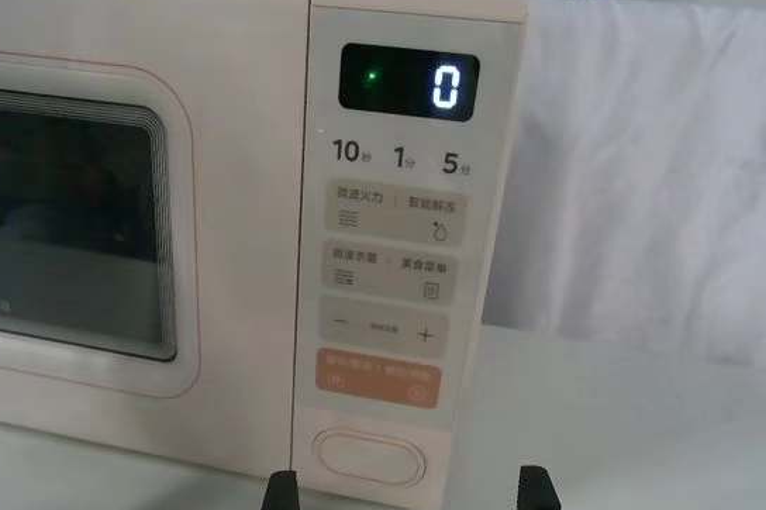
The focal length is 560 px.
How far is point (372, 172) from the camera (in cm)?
22.8
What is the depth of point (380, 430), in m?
0.273
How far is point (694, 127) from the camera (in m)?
0.528
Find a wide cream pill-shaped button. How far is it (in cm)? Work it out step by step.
Position in the image: (368, 457)
Edges: (313, 445), (424, 468)
Apparent size = √((424 − 313)² + (468 − 445)²) = 113 px
Actual size ≈ 5.7 cm
Depth = focal length × actual size / apparent size = 560 × 5.7 / 113 = 28.2 cm
